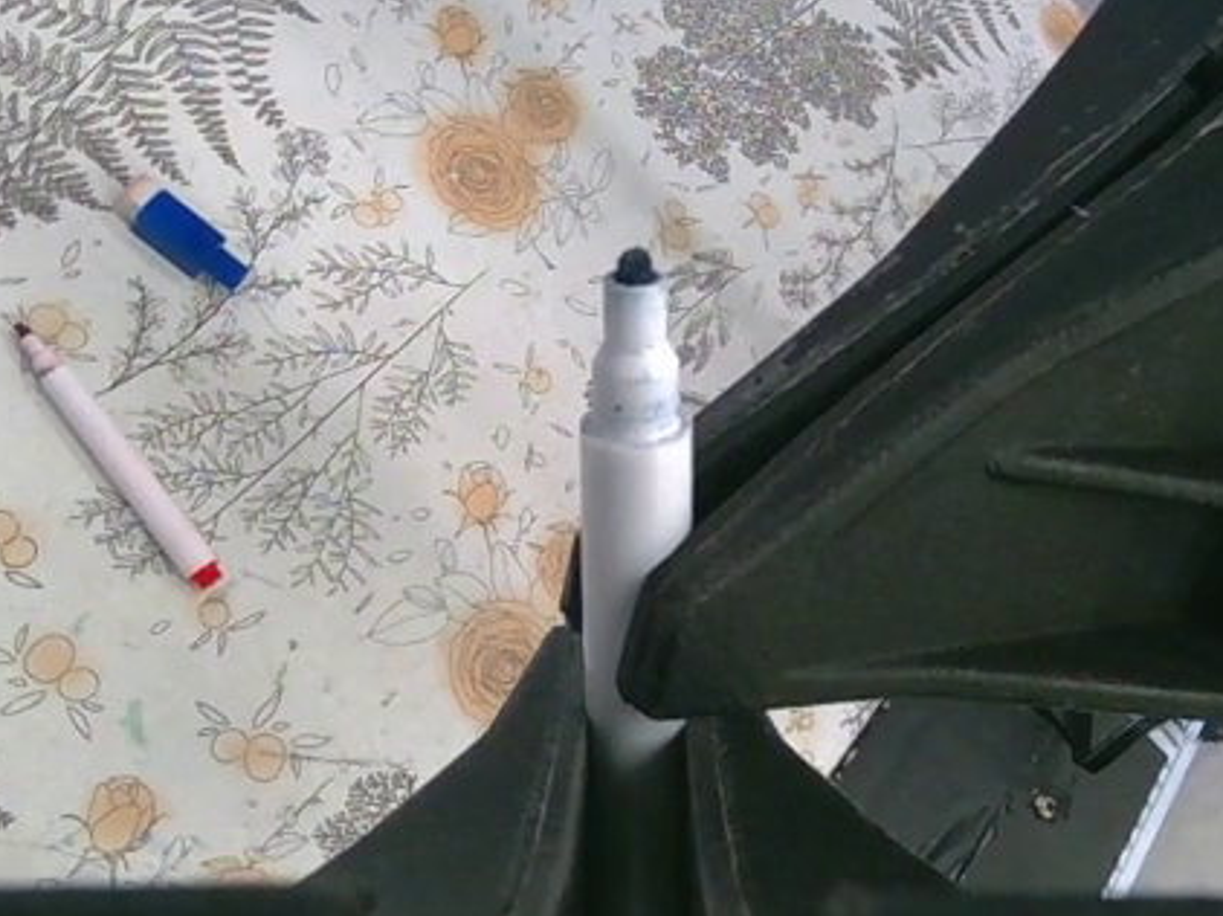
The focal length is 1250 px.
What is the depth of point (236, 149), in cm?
38.8
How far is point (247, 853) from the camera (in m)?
0.331
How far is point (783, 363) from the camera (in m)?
0.114
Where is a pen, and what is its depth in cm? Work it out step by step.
Pixel: (123, 468)
Endpoints: (15, 326), (213, 583)
Span in pixels = sqrt((213 - 15)^2 + (583 - 326)^2) = 324 px
Real span ≈ 8.7 cm
Distance = focal length * real span / span in pixels = 1250 * 8.7 / 324 = 33.6 cm
